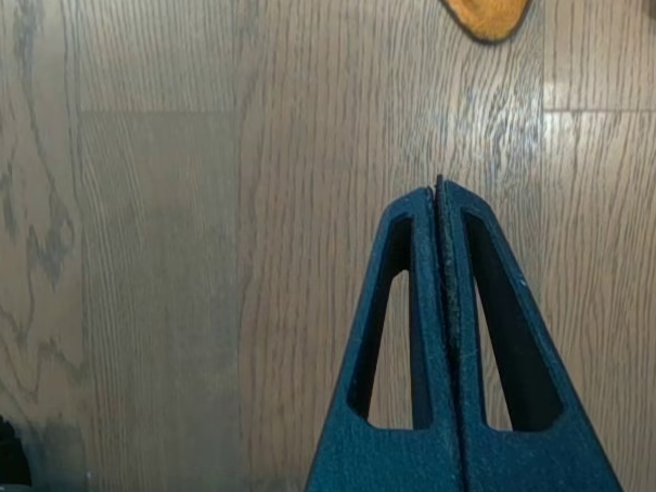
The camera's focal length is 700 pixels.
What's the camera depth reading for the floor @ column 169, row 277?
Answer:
Seen from the camera, the floor @ column 169, row 277 lies at a depth of 595 mm.
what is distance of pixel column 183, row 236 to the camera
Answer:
The camera sees pixel column 183, row 236 at a depth of 591 mm.
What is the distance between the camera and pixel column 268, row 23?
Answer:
In this image, the depth of pixel column 268, row 23 is roughly 569 mm.
